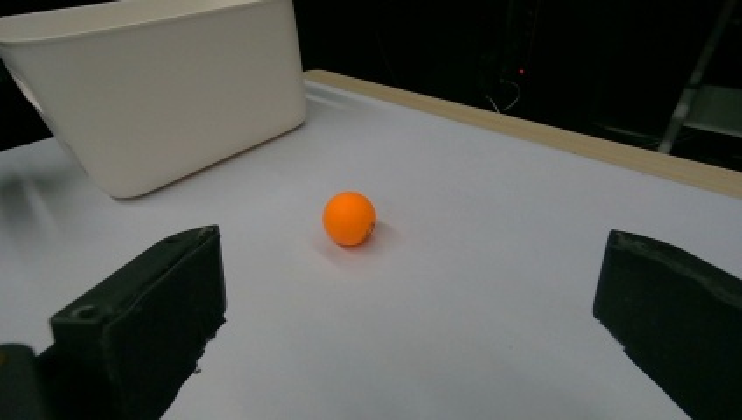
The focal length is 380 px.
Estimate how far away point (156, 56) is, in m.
0.32
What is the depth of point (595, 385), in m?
0.19
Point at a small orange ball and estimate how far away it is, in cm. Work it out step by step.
Position in the image: (349, 216)
Edges: (330, 199), (367, 237)
Size in pixels = √((367 − 330)² + (237 − 199)²) = 53 px
Physical size ≈ 3.8 cm
Depth = focal length × physical size ÷ size in pixels = 380 × 3.8 ÷ 53 = 27.2 cm
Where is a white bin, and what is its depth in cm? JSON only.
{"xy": [158, 81], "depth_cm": 33.0}
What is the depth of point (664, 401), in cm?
18.2
